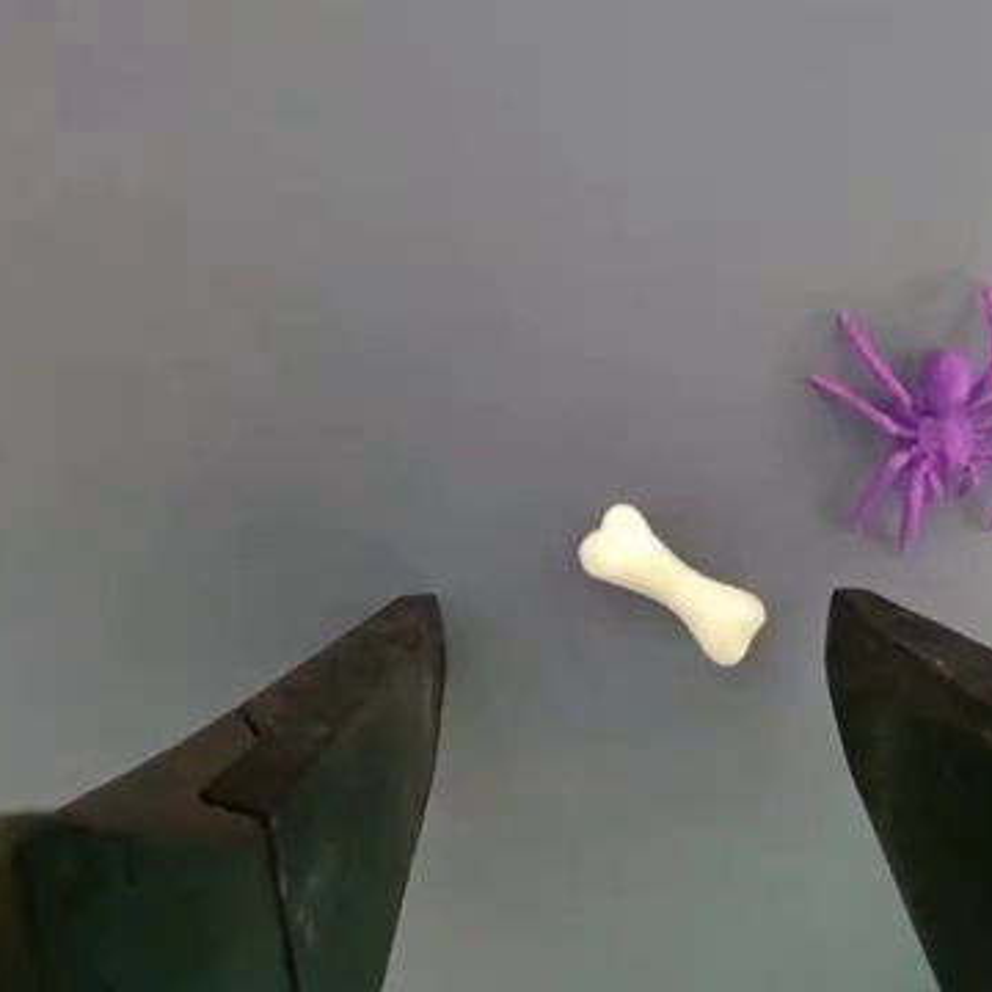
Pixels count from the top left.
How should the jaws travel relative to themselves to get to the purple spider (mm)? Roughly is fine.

Head 40 mm right, 24 mm up and 11 mm forward.

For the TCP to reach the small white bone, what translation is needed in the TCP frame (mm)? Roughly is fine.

Go 0 mm right, 11 mm up and 1 mm forward.

